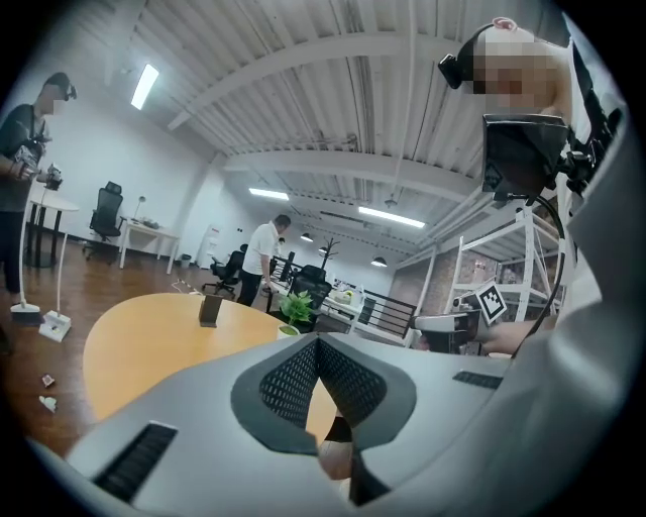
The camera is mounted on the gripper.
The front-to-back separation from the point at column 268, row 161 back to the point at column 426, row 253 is 1.34 m.
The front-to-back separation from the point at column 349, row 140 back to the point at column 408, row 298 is 2.37 m.
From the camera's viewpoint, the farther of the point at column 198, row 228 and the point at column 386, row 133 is the point at column 198, row 228.
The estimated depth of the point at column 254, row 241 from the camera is 1.64 m.
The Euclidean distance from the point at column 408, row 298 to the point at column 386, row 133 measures 4.45 m.
